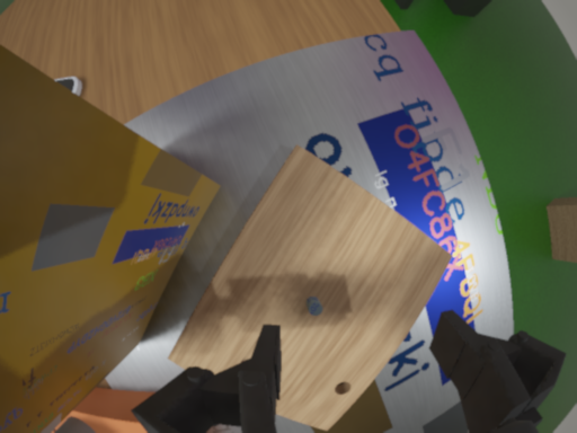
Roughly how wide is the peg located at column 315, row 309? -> ~0.006 m
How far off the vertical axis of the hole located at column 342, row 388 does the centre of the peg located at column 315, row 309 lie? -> ~0.059 m
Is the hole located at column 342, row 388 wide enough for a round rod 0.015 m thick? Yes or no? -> no
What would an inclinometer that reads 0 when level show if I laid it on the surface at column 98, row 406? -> ~90°
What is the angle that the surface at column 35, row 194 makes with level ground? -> ~90°
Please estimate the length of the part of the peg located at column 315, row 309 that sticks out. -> ~0.010 m
